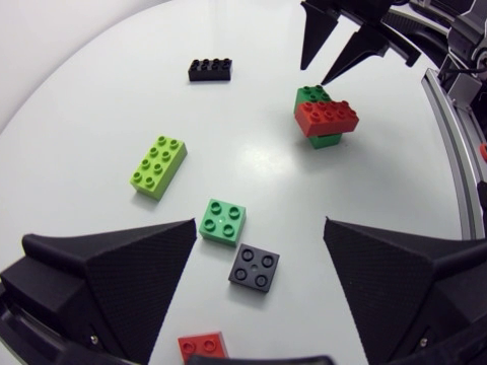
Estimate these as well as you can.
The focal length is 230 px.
For the small green brick at column 222, row 220, the width is 3.3 cm.
The small green brick at column 222, row 220 lies at a distance from the dark square brick at column 255, row 268 of about 4.6 cm.
Of the small green brick at column 222, row 220 and the small red brick at column 201, row 348, the one sitting further away is the small green brick.
